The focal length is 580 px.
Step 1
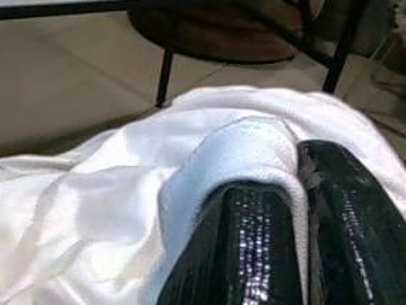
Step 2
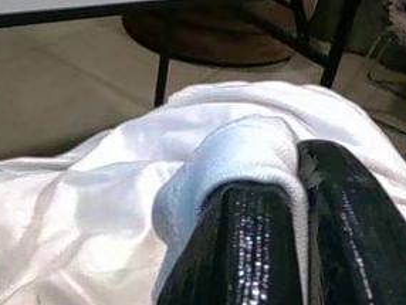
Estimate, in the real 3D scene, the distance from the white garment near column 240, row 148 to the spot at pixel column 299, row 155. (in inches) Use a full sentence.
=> From the white garment near column 240, row 148 to the spot at pixel column 299, row 155 it is 0.5 inches.
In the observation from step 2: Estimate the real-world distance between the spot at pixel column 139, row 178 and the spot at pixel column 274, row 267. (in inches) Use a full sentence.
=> The spot at pixel column 139, row 178 and the spot at pixel column 274, row 267 sit about 10.3 inches from each other.
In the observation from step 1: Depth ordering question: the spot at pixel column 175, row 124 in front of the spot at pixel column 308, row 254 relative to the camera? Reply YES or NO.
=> NO
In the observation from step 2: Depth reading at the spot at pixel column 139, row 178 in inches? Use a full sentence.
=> The spot at pixel column 139, row 178 lies at roughly 12.8 inches from the camera.
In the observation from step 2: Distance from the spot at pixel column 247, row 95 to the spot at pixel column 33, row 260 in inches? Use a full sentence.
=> The Euclidean distance from the spot at pixel column 33, row 260 to the spot at pixel column 247, row 95 measures 6.6 inches.
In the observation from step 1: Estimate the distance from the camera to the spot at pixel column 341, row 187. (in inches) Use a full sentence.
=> The spot at pixel column 341, row 187 appears at a camera distance of 3.1 inches.
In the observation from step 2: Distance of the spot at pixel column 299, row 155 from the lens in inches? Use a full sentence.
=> Relative to the camera, the spot at pixel column 299, row 155 sits at a depth of 3.7 inches.
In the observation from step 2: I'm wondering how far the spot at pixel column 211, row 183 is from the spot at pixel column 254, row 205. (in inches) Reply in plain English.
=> Straight-line distance, the spot at pixel column 254, row 205 to the spot at pixel column 211, row 183: 0.4 inches.
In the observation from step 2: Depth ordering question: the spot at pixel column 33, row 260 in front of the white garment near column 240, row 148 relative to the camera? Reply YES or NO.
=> NO
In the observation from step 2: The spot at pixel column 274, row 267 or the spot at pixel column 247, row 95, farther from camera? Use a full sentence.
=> Of the spot at pixel column 274, row 267 and the spot at pixel column 247, row 95, the more distant from the viewpoint is the spot at pixel column 247, row 95.
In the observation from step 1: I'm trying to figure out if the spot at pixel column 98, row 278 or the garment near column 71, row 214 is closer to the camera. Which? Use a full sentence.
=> Of the two, the spot at pixel column 98, row 278 and the garment near column 71, row 214, the one nearest the camera is the spot at pixel column 98, row 278.
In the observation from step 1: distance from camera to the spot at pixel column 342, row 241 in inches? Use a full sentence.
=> The distance from the camera to the spot at pixel column 342, row 241 is 2.8 inches.
